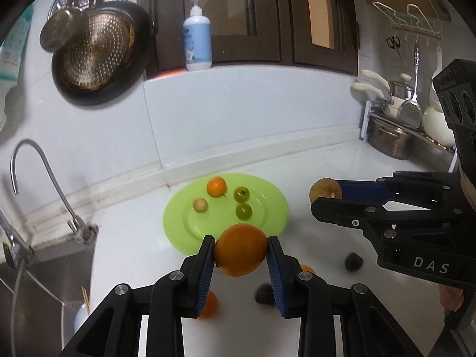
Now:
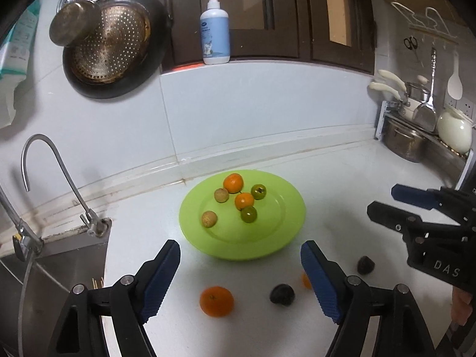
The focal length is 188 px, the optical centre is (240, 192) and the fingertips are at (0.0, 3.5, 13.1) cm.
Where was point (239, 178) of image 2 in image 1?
[222, 181]
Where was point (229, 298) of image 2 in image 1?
[212, 300]
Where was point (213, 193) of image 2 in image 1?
[196, 197]
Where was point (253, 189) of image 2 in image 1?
[236, 192]
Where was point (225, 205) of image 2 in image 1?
[208, 209]
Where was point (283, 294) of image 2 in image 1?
[268, 294]
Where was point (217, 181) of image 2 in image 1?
[200, 185]
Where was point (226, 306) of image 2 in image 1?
[210, 307]
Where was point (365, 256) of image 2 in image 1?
[352, 252]
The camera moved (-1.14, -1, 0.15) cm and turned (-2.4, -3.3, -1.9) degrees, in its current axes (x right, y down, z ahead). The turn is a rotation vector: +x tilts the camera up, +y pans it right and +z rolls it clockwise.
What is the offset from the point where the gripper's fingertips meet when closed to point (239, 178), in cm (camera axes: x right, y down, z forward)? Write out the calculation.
Same point in image 1: (222, 181)
Lens distortion: small
Without the rotation = (222, 181) rotated by (2.4, 3.3, 1.9) degrees = (233, 173)
Shift in x = 233 - 239 = -6 px, too small to triangulate
Depth by eye ≈ 35.9 cm
Right of the camera = (x - centre x) * depth / focal length = (239 - 240) * 35.9 / 188 = -0.2 cm
Down from the camera = (y - centre y) * depth / focal length = (178 - 192) * 35.9 / 188 = -2.7 cm
From the fingertips = (right, down, depth) - fingertips = (-0.2, -2.7, 35.9) - (0.0, 3.5, 13.1) = (-0.2, -6.2, 22.8) cm
If I closed now, would that point be between the fingertips? no
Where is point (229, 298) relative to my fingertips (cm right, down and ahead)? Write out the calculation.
Same point in image 1: (212, 300)
Lens distortion: noticeable, but triangulation still works here
Without the rotation = (212, 300) rotated by (2.4, 3.3, 1.9) degrees = (220, 288)
Shift in y = 288 - 298 = -10 px
Pixels from centre = 288 - 192 = 96 px
Depth = (focal length * move down - pixels from centre * move ahead) / shift = (188 * (-1) - 96 * 0.15) / (-10) = (-188 - 14.4) / (-10) = -202.4 / (-10) = 20.2 cm
Right of the camera ≈ -1.3 cm
Down from the camera ≈ 12.8 cm
From the fingertips = (right, down, depth) - fingertips = (-1.3, 12.8, 20.2) - (0.0, 3.5, 13.1) = (-1.3, 9.3, 7.1) cm
If I closed now, would that point be between the fingertips? no
